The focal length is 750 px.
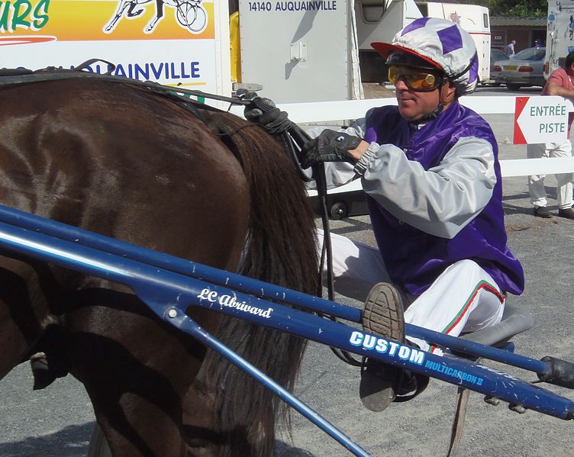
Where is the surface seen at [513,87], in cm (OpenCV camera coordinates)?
(813, -508, 2709)

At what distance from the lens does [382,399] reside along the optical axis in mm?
2217

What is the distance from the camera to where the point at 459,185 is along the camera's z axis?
232 cm

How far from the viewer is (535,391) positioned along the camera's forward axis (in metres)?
2.15

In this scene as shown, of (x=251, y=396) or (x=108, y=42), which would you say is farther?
(x=108, y=42)

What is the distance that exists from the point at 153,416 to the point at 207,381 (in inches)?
18.0

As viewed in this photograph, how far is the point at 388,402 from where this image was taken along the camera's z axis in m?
2.20

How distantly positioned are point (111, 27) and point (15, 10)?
78 centimetres

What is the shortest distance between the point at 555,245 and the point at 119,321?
18.0ft

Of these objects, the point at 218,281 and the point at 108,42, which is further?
the point at 108,42

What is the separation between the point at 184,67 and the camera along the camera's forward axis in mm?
6312

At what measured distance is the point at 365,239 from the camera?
21.8ft

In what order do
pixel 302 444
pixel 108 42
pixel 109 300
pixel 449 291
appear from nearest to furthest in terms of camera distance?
pixel 109 300
pixel 449 291
pixel 302 444
pixel 108 42

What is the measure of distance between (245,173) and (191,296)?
0.61 metres

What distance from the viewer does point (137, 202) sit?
193 centimetres

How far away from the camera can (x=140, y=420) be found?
1.97 m

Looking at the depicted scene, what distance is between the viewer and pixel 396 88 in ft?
8.88

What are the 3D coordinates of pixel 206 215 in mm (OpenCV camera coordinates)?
(-218, -35, 2039)

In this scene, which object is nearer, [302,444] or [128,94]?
[128,94]

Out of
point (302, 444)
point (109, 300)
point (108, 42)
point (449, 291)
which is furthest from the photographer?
point (108, 42)

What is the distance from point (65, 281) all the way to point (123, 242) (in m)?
0.22

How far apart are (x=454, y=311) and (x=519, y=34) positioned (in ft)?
150

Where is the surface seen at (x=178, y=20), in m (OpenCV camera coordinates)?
(-0.89, -1.71, 6.20)
